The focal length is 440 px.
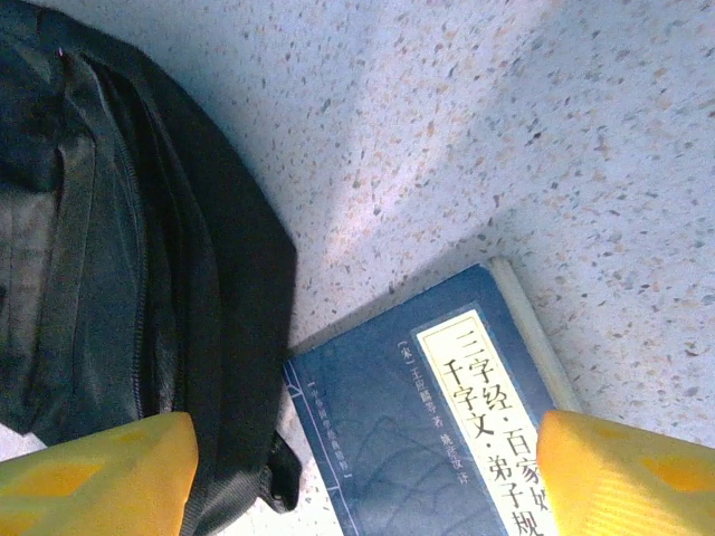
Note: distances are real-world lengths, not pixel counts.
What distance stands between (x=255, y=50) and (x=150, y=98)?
75 mm

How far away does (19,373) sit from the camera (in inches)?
12.14

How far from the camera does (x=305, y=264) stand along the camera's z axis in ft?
0.75

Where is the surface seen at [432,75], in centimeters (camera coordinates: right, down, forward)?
(3.1, -8.4, 18.5)

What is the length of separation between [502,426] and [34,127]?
302 millimetres

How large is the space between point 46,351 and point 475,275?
299 millimetres

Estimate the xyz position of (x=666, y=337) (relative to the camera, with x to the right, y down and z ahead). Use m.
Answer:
(0.103, 0.022, 0.146)

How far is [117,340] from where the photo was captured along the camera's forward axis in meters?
0.23

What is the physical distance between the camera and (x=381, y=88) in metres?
0.20

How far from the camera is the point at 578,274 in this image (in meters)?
0.16

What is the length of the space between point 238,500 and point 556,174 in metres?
0.20

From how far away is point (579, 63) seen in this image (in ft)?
0.51

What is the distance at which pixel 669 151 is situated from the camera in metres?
0.14

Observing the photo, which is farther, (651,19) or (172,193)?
(172,193)

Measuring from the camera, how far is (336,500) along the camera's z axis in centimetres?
21.5

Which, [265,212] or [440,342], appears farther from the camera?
[265,212]

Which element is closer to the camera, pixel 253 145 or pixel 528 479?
pixel 528 479

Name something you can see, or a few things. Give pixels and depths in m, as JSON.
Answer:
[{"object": "white title label", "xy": [483, 400], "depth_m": 0.164}]
